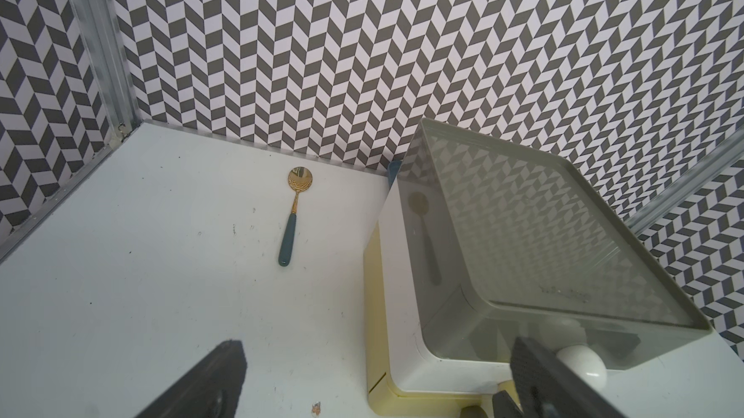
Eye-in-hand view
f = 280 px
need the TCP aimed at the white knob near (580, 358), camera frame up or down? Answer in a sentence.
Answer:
In this camera frame, the fingers aim at the white knob near (580, 358) once they move down.
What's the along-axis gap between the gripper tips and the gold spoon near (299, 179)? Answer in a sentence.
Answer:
The approach-axis offset between the TCP and the gold spoon near (299, 179) is 37.6 centimeters.
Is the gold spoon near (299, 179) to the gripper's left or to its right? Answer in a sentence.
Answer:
To center on the gold spoon near (299, 179), the arm must translate left.
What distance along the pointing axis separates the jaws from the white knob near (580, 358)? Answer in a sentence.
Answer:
The forward offset of the white knob near (580, 358) from the gripper's fingertips along the tool axis is 5.9 centimeters.
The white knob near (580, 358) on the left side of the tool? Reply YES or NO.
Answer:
NO
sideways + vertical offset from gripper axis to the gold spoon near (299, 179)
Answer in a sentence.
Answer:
To line the gripper up with the gold spoon near (299, 179) in its own frame, it should move 11.2 centimeters left and 12.4 centimeters down.
